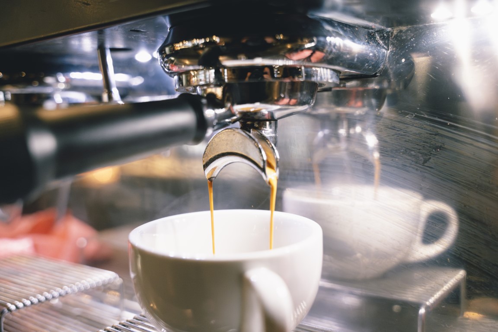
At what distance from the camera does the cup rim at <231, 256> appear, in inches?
13 in
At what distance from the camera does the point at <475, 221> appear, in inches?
15 in
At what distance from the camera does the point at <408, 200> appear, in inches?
16 in
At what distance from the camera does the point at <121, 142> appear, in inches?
11 in
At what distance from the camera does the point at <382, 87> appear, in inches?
16 in
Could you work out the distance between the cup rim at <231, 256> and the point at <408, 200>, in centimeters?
13 cm
